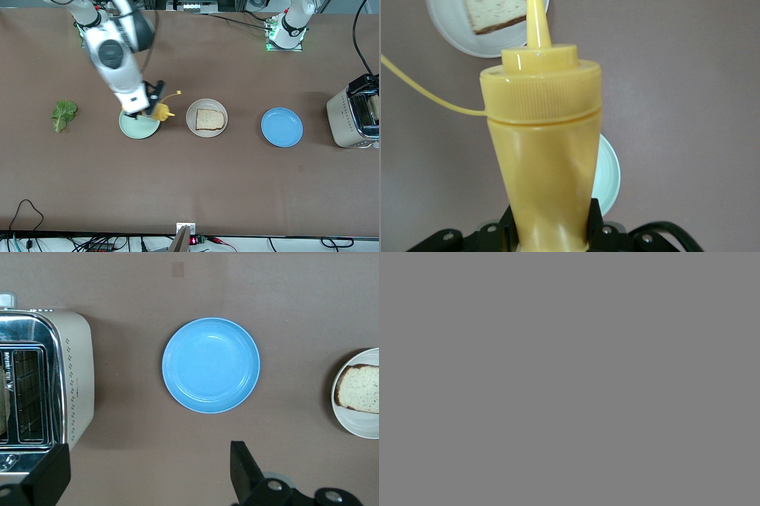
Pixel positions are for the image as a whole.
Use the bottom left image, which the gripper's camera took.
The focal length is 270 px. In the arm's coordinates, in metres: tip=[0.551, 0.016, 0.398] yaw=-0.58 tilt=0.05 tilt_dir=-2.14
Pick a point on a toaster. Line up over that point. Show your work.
Toaster: at (72, 378)
Where the gripper would land: (164, 348)
Error right in the picture ≈ -0.143 m
Error up in the picture ≈ -0.023 m
Picture right, in the arm's axes = (cos(yaw), sin(yaw)) = (cos(-0.58), sin(-0.58)) = (0.836, -0.548)
Picture up, in the arm's axes = (-sin(yaw), cos(yaw)) = (0.548, 0.836)
Move = error right × picture right + error up × picture up = -0.143 × (0.836, -0.548) + (-0.023) × (0.548, 0.836) = (-0.132, 0.059) m
Target = tip + move = (0.551, 0.016) + (-0.132, 0.059) = (0.419, 0.075) m
Distance to move = √((-0.132)² + 0.059²) = 0.145 m
Already lined up (within 0.02 m)? 0.145 ≥ 0.02, so no
